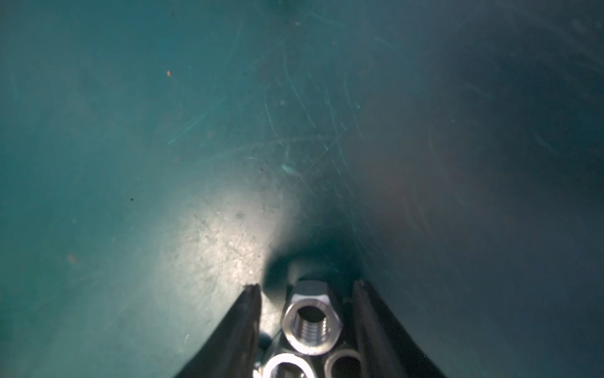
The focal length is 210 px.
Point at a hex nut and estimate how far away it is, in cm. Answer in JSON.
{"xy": [311, 320], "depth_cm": 10.0}
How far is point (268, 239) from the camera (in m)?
0.10
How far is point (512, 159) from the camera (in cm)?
8.8
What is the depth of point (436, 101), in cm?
9.1
